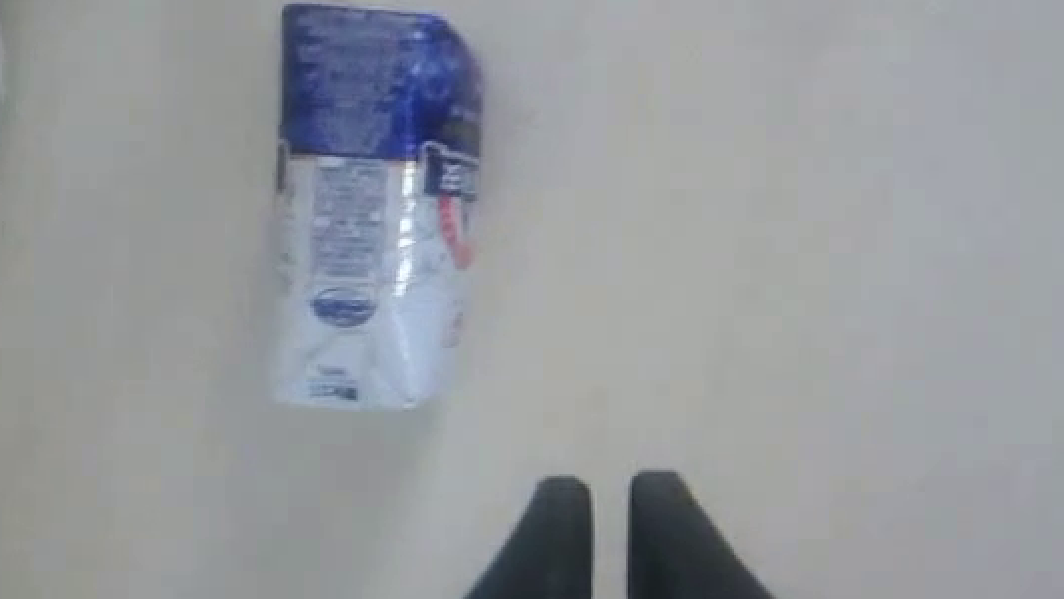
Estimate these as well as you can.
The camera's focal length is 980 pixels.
How broad is the carton near (370, 203)? Use meters. Just the number. Answer: 0.050
What would a ruler say the carton near (370, 203) is, lengthwise? Use meters. Just the number. Answer: 0.099
Could you estimate how far the carton near (370, 203) is from the camera? Use meters. Just the number. Answer: 0.249
